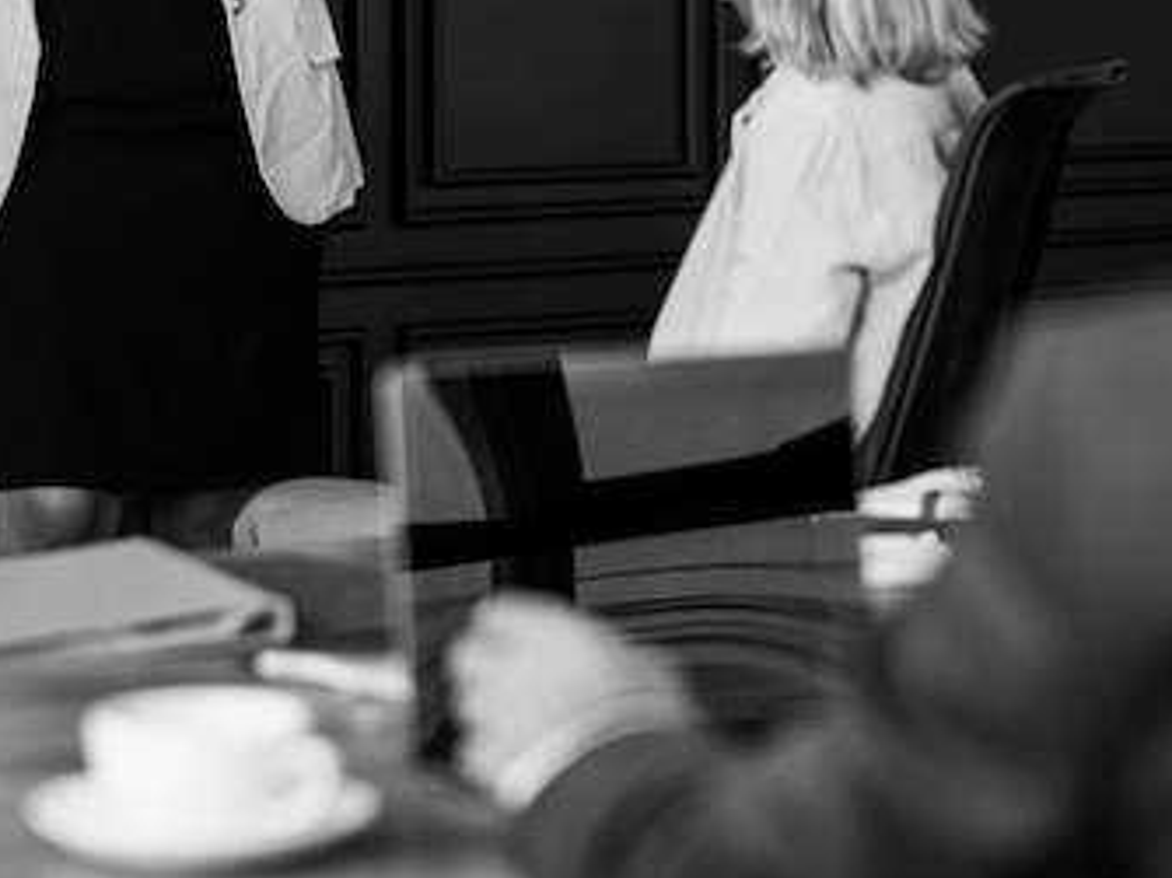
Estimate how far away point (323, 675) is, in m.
1.594
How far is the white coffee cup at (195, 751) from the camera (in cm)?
125.6
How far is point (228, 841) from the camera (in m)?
1.231
